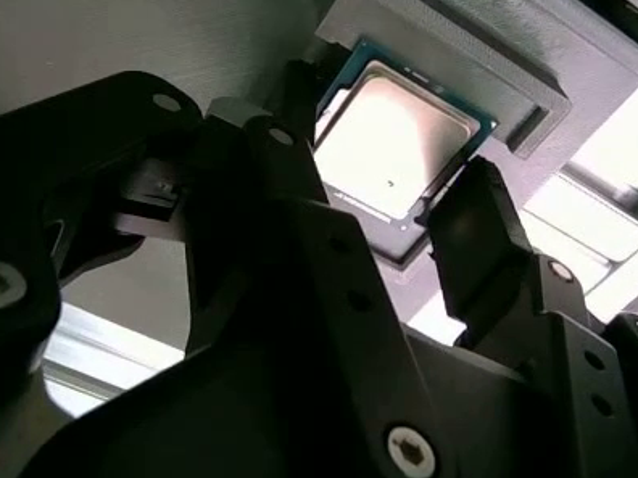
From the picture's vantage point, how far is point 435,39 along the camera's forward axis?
0.428ft

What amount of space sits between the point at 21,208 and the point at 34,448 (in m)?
0.029

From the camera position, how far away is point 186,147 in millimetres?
109

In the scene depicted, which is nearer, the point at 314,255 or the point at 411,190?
the point at 314,255

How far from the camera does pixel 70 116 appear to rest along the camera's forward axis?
0.313 ft

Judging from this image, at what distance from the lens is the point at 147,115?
0.104m

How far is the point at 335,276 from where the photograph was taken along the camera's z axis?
0.082 metres

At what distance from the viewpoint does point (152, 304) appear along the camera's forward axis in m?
0.197

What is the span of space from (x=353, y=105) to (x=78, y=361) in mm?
145

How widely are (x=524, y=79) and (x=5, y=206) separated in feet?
0.349

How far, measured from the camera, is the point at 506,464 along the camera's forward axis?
7.6 centimetres

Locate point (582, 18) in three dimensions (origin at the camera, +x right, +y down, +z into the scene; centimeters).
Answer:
(4.9, -4.1, 11.5)

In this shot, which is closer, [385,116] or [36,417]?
[36,417]

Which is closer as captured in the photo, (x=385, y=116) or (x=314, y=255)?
(x=314, y=255)

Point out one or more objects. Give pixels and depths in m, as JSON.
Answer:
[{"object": "cpu", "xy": [392, 134], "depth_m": 0.141}, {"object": "grey holder block", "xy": [405, 23], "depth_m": 0.128}]

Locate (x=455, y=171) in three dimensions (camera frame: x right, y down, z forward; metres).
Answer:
(0.032, -0.016, 0.149)

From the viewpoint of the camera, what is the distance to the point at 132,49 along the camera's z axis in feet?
0.475
